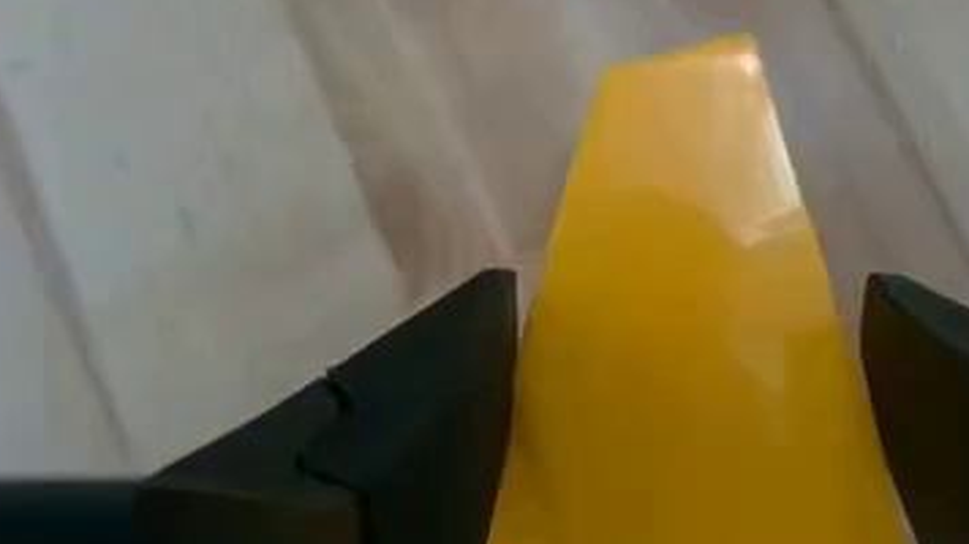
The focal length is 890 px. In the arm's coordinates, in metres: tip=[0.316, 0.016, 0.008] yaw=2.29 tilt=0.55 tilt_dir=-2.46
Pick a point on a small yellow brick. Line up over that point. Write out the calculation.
Small yellow brick: pixel (700, 327)
Going straight down, the gripper lands at: (694, 305)
Gap right in the image ≈ -0.001 m
Gap up in the image ≈ -0.003 m
Image right, in the arm's axes = (cos(yaw), sin(yaw)) = (cos(2.29), sin(2.29)) = (-0.659, 0.752)
Image up, in the arm's axes = (-sin(yaw), cos(yaw)) = (-0.752, -0.659)
Move = gap right × image right + gap up × image up = -0.001 × (-0.659, 0.752) + (-0.003) × (-0.752, -0.659) = (0.003, 0.001) m
Target = tip + move = (0.316, 0.016) + (0.003, 0.001) = (0.319, 0.017) m
Distance to move = √(0.003² + 0.001²) = 0.003 m
Already lined up (within 0.02 m)? 0.003 < 0.02, so yes
